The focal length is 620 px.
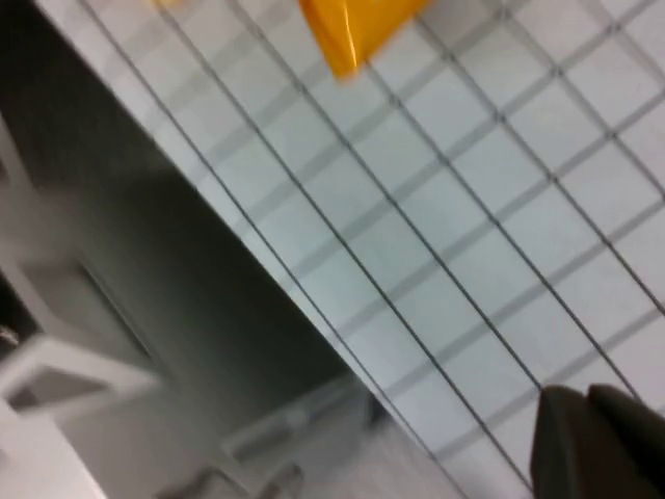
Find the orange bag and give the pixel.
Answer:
(358, 26)

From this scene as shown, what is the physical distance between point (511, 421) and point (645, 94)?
0.194 meters

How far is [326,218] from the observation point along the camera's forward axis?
37.4cm

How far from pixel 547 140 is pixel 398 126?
82 mm

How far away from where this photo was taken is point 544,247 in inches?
13.78

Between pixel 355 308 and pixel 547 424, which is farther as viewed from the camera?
pixel 355 308

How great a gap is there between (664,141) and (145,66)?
30.1 cm

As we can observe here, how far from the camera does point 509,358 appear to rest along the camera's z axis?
0.359m

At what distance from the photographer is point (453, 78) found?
1.159 feet

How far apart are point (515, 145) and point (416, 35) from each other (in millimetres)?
84

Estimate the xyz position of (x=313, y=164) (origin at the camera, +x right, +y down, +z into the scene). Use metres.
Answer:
(-0.006, -0.055, 0.373)

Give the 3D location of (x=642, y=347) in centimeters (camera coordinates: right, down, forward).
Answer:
(17.4, 5.0, 34.5)

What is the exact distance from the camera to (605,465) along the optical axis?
0.086 meters

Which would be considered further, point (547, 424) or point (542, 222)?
point (542, 222)

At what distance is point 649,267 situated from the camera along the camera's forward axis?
341 mm

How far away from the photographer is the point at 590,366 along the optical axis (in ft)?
1.153

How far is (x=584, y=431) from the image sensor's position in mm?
95
